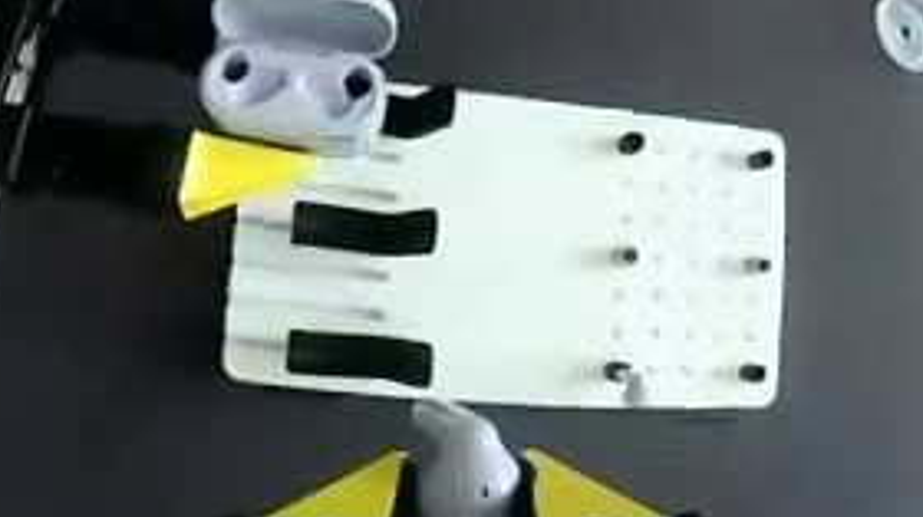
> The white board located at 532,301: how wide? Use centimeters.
15.8
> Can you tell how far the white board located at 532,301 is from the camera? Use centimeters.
35.0
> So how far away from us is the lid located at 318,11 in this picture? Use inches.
6.8
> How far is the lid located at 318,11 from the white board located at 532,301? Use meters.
0.213
